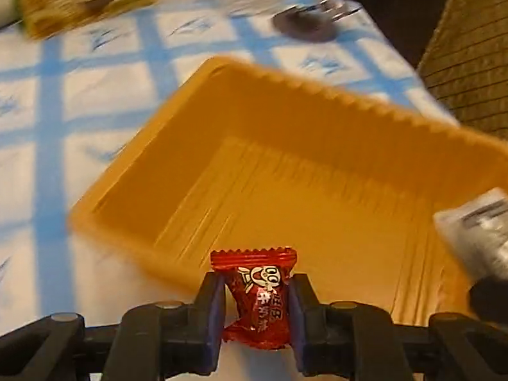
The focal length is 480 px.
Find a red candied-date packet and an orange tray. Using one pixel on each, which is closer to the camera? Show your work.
Red candied-date packet: pixel (254, 275), depth ≈ 14.8 cm
Orange tray: pixel (251, 156), depth ≈ 40.6 cm
Compare the depths: 14.8 < 40.6
Closer: red candied-date packet
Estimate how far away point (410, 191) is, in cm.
38.9
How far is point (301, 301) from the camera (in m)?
0.119
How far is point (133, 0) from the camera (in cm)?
58.2
